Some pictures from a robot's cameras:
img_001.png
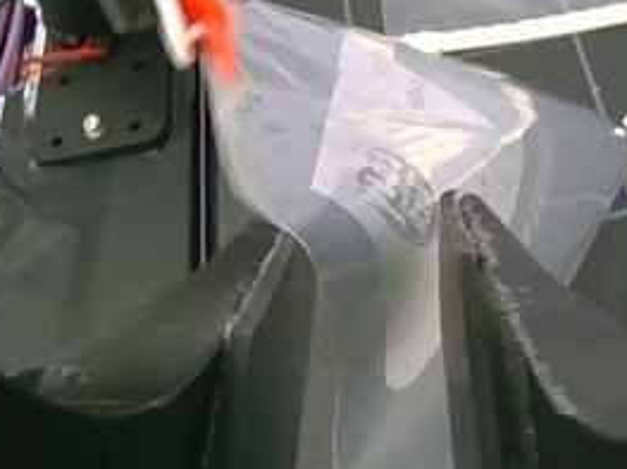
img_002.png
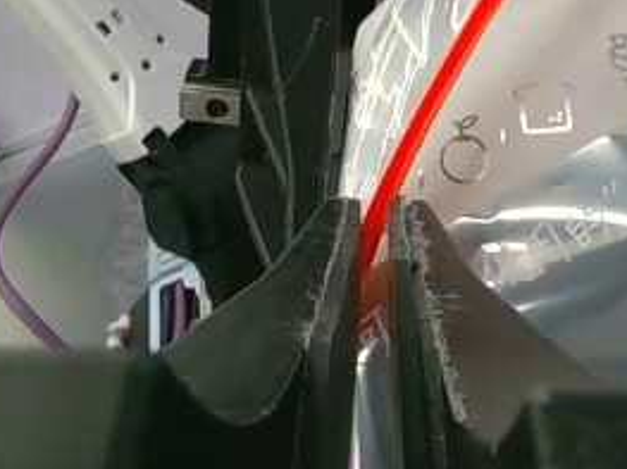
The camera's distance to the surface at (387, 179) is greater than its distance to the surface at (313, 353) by seven centimetres.
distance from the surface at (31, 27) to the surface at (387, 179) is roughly thirty-nine centimetres
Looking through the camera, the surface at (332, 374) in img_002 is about ten centimetres away.
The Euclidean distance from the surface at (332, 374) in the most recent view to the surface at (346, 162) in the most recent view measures seven centimetres.
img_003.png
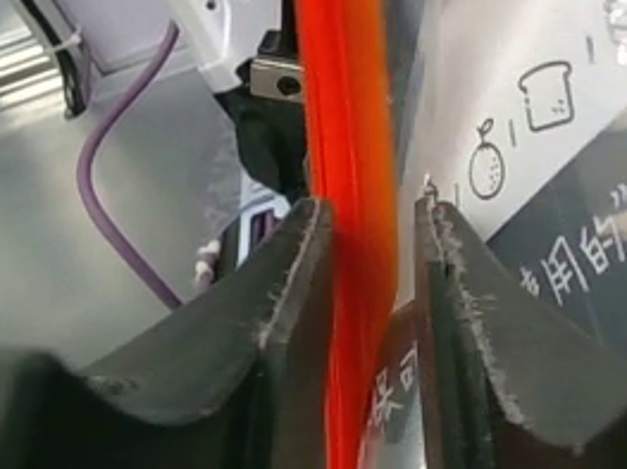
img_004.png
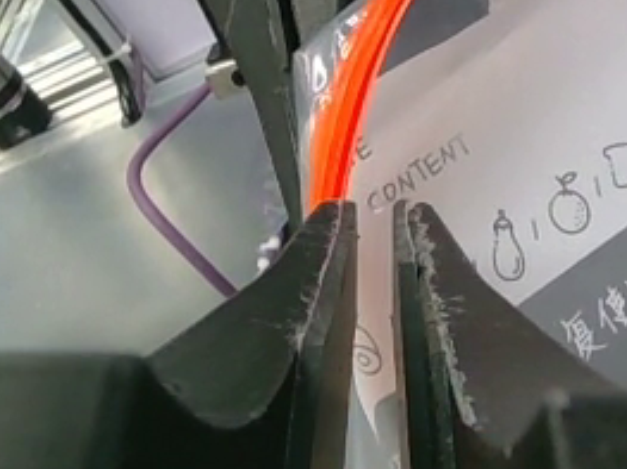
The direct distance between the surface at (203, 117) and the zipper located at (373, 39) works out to sixty-seven centimetres.
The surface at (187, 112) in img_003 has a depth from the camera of seventy-nine centimetres.
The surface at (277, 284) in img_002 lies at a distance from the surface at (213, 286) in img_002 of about forty-eight centimetres.
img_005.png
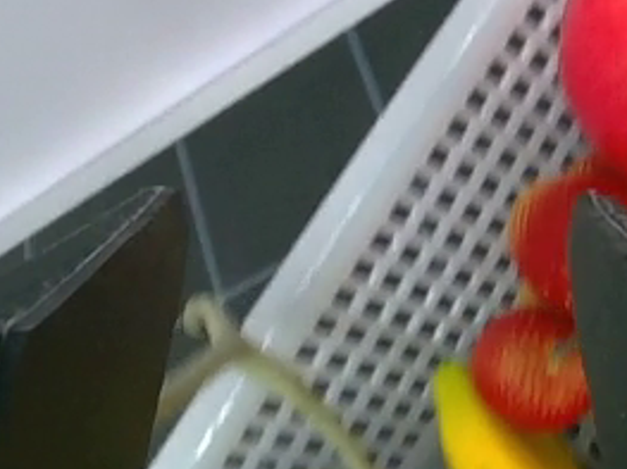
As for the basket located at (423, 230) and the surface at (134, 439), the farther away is the basket located at (423, 230).
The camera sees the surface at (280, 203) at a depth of forty-two centimetres.
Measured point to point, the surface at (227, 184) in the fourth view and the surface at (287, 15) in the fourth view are fifty-four centimetres apart.
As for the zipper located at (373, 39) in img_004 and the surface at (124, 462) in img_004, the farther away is the zipper located at (373, 39) in img_004.
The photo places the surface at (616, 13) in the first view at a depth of forty-three centimetres.
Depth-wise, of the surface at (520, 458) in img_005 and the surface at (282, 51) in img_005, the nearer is the surface at (520, 458) in img_005.
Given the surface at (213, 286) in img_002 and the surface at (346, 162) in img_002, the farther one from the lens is the surface at (213, 286) in img_002.
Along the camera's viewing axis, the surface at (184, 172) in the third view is seventy-three centimetres out.
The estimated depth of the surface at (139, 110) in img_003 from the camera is eighty-two centimetres.
